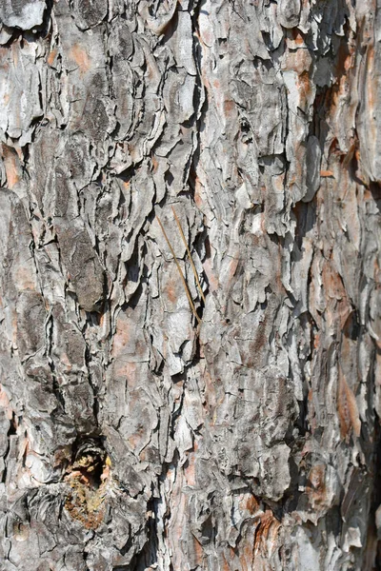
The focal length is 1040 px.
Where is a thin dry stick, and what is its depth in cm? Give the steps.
Location: (179, 271)
Edges: (157, 216), (199, 323)
Apparent size = √((199 - 157)² + (323 - 216)²) = 115 px
Actual size ≈ 10.5 cm
Distance = focal length · actual size / apparent size = 1040 · 10.5 / 115 = 95.0 cm
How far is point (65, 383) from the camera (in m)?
0.966
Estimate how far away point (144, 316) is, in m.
0.959
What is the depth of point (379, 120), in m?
1.018
